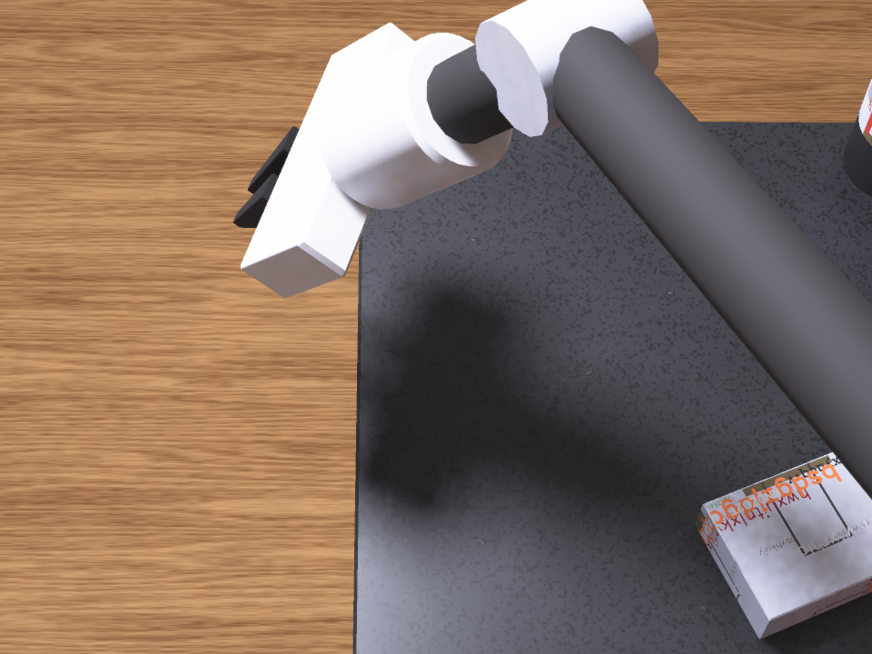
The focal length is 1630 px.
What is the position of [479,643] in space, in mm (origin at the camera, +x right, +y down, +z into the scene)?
(22, 165, 846)

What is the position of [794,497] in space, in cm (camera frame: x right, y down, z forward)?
(19.1, 9.1, 86.5)

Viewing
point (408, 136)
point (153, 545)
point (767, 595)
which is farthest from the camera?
point (153, 545)

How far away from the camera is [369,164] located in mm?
739

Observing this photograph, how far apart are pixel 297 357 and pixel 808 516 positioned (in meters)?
1.216

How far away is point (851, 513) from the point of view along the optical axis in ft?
2.823

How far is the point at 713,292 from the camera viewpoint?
0.554 m

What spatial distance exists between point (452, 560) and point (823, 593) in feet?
0.635

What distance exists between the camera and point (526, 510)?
34.90 inches

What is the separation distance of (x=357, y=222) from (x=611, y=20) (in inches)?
6.84

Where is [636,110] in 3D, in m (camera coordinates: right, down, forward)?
(0.075, -0.081, 0.606)

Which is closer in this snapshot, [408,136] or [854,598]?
[408,136]

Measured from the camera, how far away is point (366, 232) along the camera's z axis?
0.981 meters

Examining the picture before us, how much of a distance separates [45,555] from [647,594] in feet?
3.796

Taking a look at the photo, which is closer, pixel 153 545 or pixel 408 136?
pixel 408 136

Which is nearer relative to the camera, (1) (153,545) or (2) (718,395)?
(2) (718,395)

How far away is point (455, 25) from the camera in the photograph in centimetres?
231.2

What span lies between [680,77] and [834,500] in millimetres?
1481

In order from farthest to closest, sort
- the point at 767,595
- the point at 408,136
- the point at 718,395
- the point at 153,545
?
the point at 153,545
the point at 718,395
the point at 767,595
the point at 408,136

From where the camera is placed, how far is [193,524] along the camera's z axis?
189.3 cm

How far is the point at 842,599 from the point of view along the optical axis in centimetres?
85.3

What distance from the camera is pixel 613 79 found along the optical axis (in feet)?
2.039

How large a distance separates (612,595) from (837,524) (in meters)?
0.124
